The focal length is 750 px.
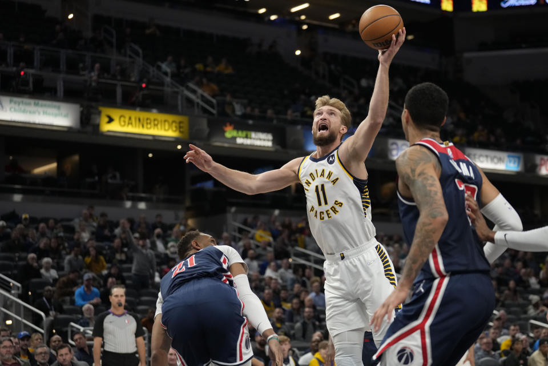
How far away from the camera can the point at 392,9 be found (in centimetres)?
597

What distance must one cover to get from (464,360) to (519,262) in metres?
18.7

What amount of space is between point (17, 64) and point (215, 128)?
22.0 ft

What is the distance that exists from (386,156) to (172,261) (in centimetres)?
1345

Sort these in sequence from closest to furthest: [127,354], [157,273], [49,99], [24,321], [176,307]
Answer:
[176,307] → [127,354] → [24,321] → [157,273] → [49,99]

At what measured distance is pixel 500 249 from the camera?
4566 mm

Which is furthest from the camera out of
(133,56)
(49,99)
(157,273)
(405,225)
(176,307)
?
(133,56)

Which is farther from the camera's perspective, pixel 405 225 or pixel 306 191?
pixel 306 191

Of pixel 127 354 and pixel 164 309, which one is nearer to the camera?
pixel 164 309

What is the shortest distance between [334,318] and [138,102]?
1916 centimetres

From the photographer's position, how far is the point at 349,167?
19.8 feet

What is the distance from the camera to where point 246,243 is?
19828mm

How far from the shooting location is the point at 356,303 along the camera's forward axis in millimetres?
5926

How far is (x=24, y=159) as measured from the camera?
27672 mm

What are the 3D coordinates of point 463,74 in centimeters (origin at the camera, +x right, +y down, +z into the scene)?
(995, -567, 3925)

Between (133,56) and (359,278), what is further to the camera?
(133,56)

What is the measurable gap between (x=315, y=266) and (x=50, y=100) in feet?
31.0

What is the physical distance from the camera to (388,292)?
19.1 ft

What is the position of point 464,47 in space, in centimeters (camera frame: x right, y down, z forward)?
(1012, -718, 3981)

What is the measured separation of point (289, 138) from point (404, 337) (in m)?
23.0

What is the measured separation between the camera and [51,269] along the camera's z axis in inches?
615

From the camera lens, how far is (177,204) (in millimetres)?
27703

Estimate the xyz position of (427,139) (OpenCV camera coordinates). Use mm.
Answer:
(898, -252, 4371)
